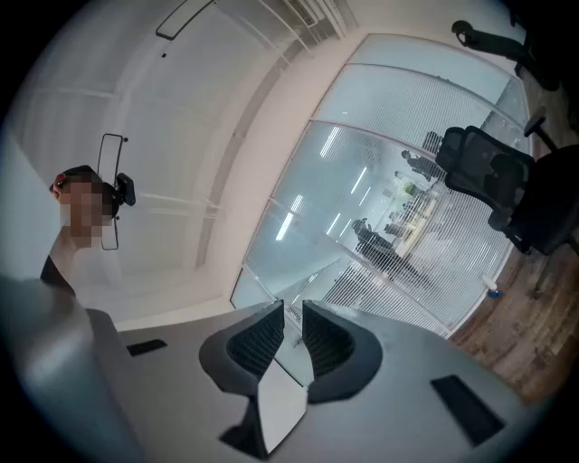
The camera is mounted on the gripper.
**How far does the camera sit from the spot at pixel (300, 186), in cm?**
Around 125.2 cm

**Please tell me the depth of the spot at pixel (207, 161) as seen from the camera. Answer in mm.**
Around 1543 mm

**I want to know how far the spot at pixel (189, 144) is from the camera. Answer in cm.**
Around 130.1 cm

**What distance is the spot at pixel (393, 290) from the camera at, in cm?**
Around 81.2 cm

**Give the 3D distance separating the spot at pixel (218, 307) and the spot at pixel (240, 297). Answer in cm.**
Around 48.4 cm

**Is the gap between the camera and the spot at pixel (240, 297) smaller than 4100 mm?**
Yes

